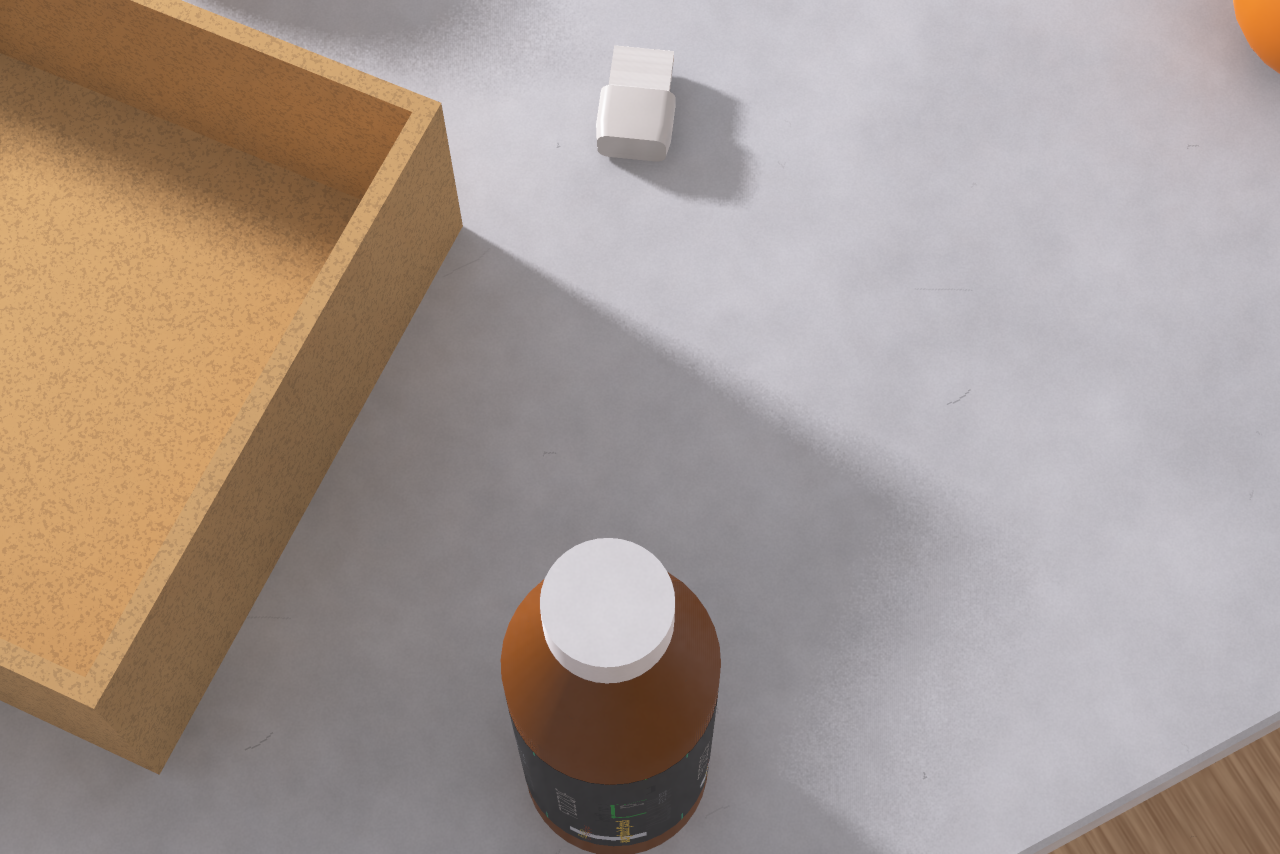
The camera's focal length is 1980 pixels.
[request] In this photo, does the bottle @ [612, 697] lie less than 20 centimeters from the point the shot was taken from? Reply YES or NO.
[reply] NO.
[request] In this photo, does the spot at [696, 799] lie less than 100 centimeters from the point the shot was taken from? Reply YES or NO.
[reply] YES.
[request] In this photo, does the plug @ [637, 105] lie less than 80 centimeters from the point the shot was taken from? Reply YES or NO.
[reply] YES.
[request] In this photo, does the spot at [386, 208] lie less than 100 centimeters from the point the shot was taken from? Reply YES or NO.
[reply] YES.
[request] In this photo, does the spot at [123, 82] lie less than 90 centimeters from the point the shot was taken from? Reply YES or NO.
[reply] YES.
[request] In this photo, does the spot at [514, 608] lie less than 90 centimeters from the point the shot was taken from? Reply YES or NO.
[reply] YES.
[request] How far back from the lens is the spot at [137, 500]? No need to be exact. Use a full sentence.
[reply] The distance from the camera to the spot at [137, 500] is 61 centimeters.
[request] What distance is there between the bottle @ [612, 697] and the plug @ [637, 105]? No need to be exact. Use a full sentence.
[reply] Measured in 3D, the distance from the bottle @ [612, 697] to the plug @ [637, 105] is 26 centimeters.
